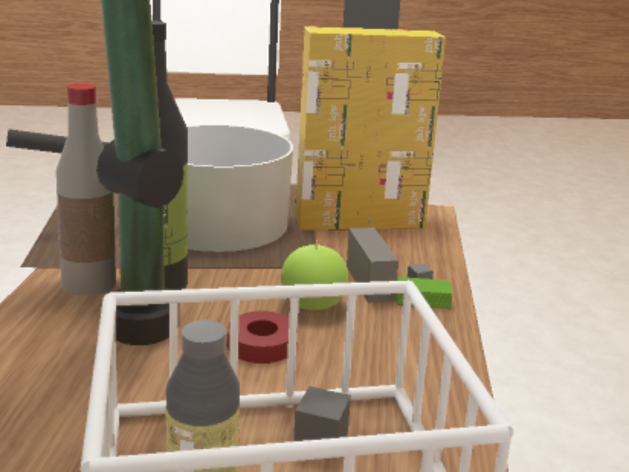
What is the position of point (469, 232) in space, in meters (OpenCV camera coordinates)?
(0.569, -0.013, 2.857)

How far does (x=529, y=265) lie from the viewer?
2623 mm

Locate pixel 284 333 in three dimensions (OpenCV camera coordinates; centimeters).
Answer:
(-2.9, 9.7, 78.8)

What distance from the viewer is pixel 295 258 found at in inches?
33.50

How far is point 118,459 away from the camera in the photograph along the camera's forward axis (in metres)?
0.455

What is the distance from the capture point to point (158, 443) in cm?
65.4

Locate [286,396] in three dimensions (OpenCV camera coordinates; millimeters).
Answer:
(-25, 141, 703)

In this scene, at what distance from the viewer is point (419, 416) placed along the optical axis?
675 millimetres

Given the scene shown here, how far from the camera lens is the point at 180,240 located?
873 millimetres

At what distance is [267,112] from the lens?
8.181 ft

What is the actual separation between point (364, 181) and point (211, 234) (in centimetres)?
22.5

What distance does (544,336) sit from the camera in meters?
2.184

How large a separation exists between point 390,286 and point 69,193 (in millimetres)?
372

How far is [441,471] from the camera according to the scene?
0.622 metres
